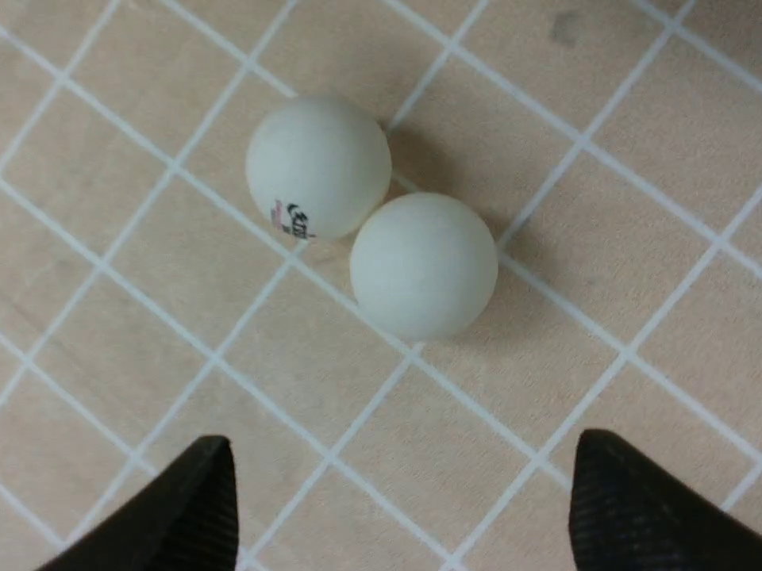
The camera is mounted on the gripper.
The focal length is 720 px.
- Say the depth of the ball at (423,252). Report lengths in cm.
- It's 18 centimeters away.
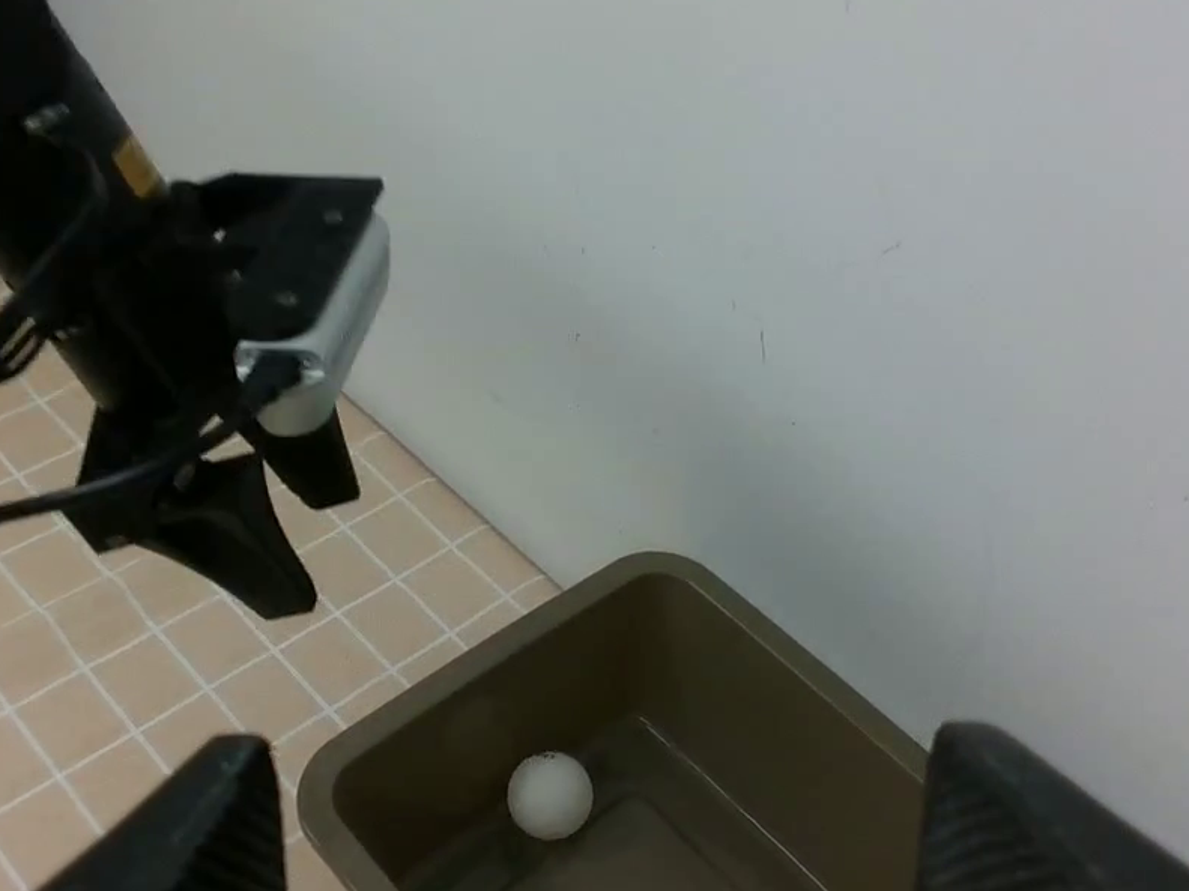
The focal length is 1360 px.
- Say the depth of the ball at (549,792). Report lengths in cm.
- It's 63 centimeters away.
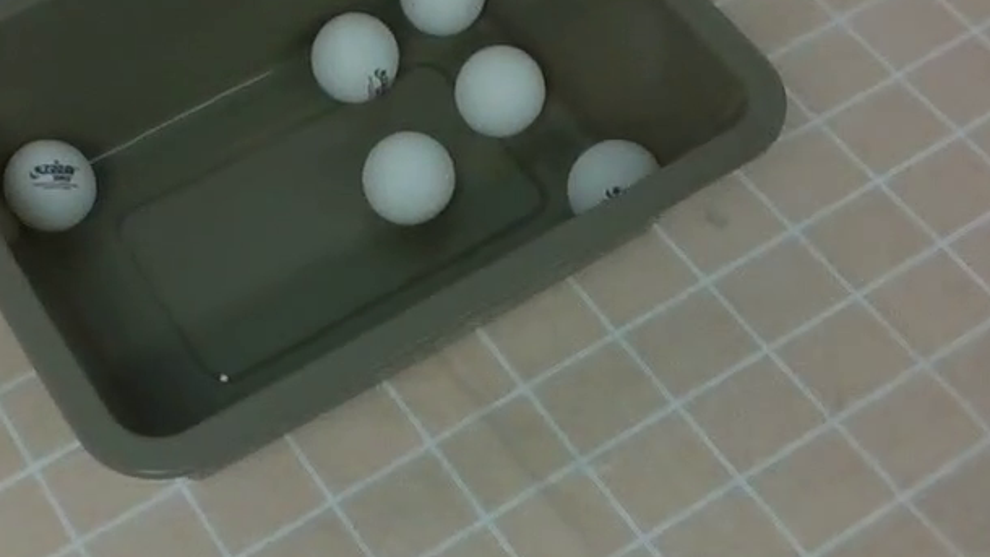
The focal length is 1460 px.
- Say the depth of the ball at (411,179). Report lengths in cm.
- It's 62 centimeters away.
